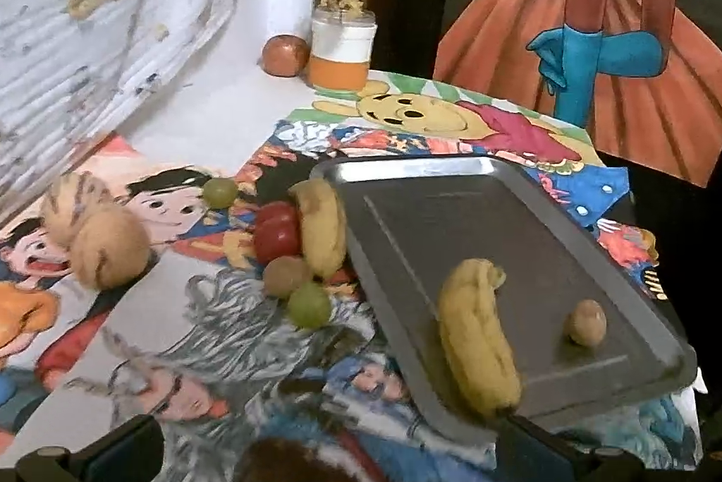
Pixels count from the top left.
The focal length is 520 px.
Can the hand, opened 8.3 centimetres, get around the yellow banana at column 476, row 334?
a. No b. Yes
b
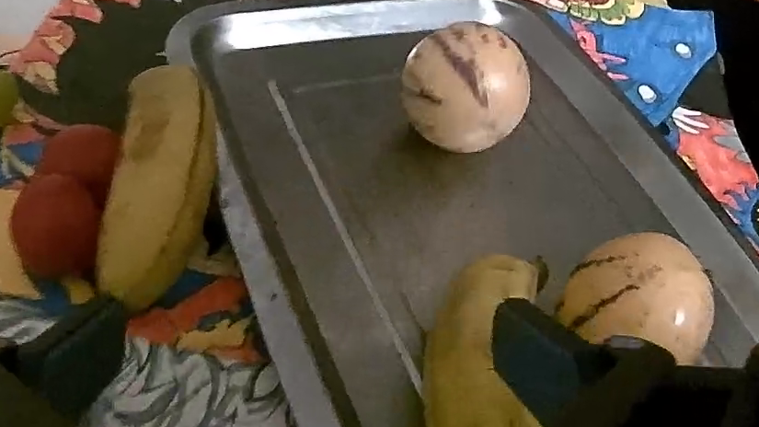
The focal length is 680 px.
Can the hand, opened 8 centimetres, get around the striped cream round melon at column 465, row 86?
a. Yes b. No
a
